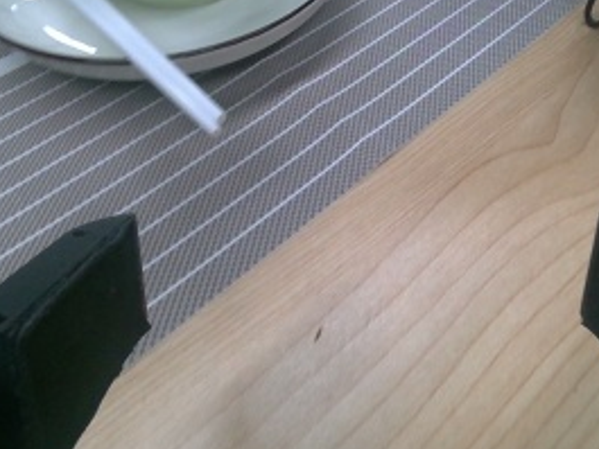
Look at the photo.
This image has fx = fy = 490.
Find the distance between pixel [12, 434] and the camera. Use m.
0.06 m from the camera.
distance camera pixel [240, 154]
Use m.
It's about 0.19 m away.
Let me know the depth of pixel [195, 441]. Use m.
Somewhere near 0.14 m.
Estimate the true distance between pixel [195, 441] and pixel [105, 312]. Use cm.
I get 8 cm.
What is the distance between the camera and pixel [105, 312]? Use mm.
80 mm, roughly.
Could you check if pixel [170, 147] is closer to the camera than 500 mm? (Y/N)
Y
